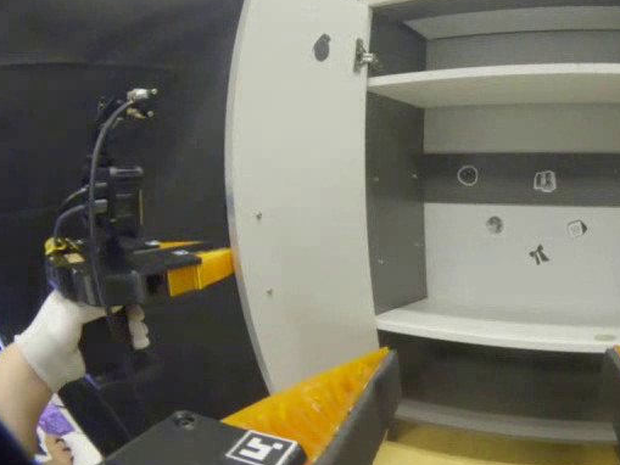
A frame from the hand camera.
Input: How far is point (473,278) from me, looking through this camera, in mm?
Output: 877
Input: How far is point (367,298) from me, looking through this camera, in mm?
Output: 658
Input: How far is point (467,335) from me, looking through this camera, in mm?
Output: 601
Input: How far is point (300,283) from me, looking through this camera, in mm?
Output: 516
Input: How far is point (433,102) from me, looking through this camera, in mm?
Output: 739
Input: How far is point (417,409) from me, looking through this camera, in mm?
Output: 735
